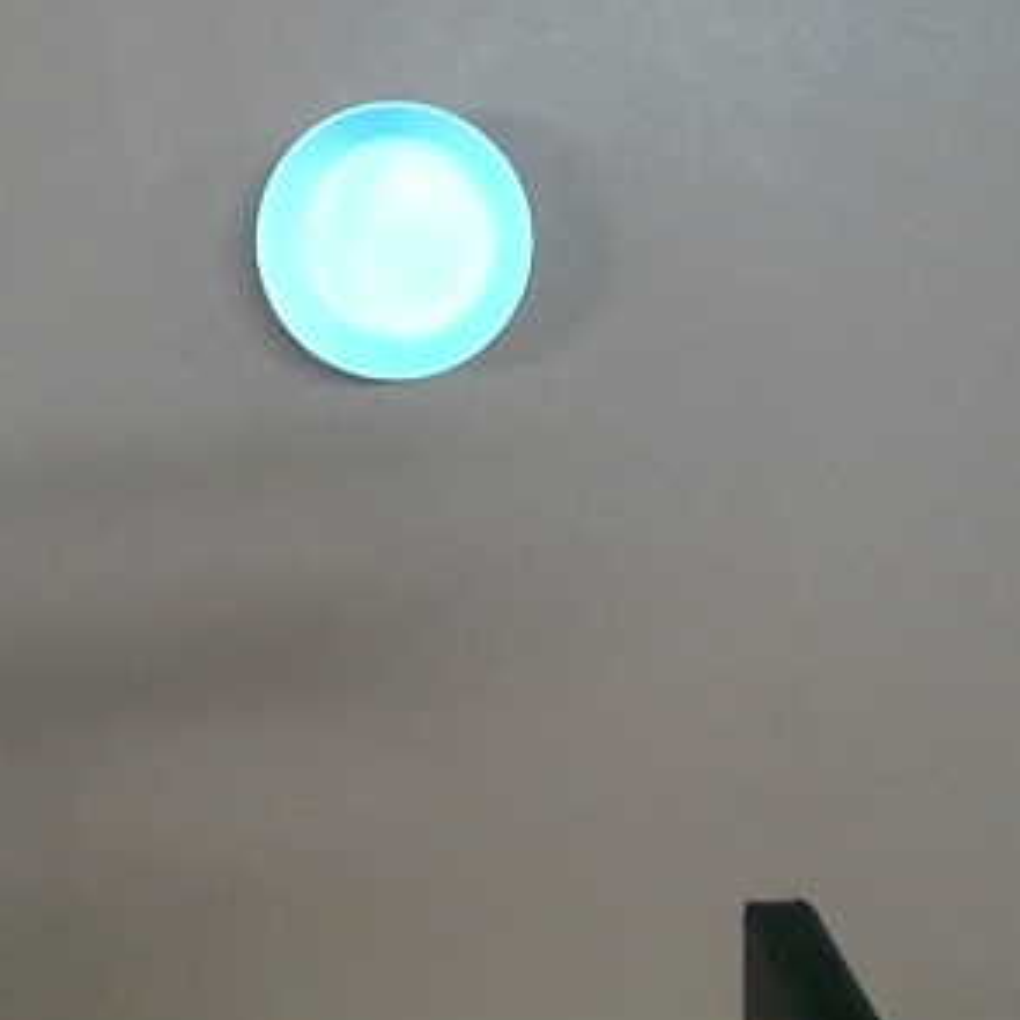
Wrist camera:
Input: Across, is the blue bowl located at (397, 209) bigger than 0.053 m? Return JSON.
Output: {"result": true}
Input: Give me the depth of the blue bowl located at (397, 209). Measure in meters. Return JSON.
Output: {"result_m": 0.606}
